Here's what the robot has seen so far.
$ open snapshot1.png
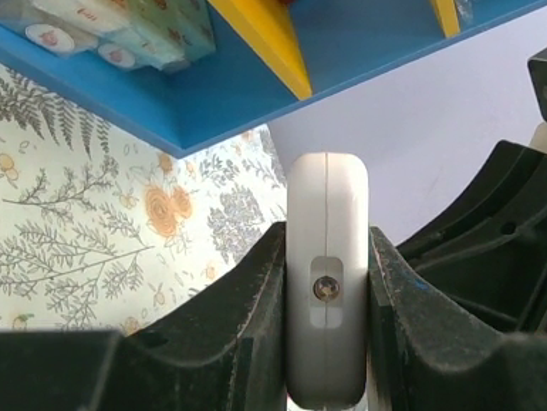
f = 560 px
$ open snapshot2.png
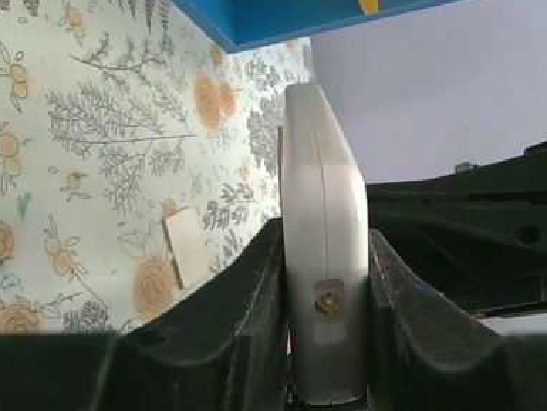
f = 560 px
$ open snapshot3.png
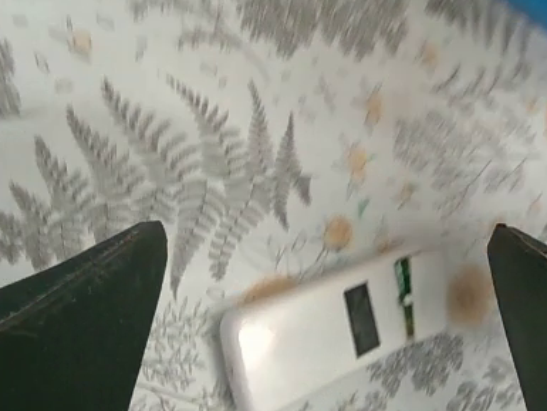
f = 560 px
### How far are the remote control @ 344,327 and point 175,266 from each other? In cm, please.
approximately 9.2 centimeters

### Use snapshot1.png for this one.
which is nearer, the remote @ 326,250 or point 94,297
the remote @ 326,250

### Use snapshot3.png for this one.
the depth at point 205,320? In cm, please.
approximately 27.4 centimeters

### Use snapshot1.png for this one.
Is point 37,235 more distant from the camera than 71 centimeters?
no

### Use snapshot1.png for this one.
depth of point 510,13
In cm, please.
approximately 41.8 centimeters

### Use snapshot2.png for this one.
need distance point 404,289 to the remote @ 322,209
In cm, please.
approximately 2.3 centimeters

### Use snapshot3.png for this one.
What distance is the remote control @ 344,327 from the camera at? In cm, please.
approximately 29.1 centimeters

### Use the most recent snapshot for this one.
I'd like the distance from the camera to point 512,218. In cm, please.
approximately 38.7 centimeters

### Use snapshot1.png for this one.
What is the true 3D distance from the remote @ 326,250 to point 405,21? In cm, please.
approximately 39.2 centimeters

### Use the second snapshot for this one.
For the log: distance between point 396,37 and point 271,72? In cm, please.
approximately 28.3 centimeters

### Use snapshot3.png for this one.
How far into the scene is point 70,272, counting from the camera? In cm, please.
approximately 11.0 centimeters

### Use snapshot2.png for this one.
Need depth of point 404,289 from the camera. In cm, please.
approximately 9.7 centimeters

